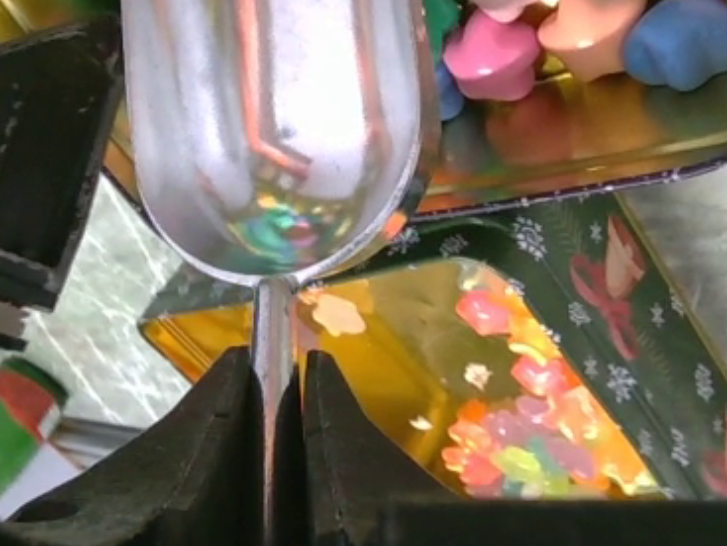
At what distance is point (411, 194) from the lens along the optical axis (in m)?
0.133

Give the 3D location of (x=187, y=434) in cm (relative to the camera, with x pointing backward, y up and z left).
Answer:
(-9.9, -2.1, 2.3)

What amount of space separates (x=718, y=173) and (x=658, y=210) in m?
0.020

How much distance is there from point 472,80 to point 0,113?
0.116 metres

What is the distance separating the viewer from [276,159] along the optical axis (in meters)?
0.130

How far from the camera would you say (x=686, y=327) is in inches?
9.24

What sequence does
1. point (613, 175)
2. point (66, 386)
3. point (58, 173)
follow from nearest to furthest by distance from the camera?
point (613, 175) < point (58, 173) < point (66, 386)

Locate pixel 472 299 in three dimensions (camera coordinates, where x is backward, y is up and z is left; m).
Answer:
(-0.267, -0.009, -0.036)

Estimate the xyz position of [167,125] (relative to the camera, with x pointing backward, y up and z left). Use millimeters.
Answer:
(-133, 26, 34)

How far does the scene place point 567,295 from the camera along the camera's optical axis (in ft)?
0.624

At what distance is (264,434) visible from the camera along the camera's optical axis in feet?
0.378

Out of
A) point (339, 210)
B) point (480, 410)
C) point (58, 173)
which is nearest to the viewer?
point (339, 210)

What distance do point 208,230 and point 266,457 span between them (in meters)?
0.042

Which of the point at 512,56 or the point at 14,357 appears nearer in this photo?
the point at 512,56

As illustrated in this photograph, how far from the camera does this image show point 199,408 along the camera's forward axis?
0.110 meters

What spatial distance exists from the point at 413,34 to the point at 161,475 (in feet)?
0.271

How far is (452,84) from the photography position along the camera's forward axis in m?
0.190

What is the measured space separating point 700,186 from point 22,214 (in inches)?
6.75

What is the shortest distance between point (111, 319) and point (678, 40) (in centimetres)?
35.7

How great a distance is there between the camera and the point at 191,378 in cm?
30.3

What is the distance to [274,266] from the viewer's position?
131mm

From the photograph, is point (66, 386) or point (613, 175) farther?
point (66, 386)

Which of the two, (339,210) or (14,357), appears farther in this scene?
(14,357)
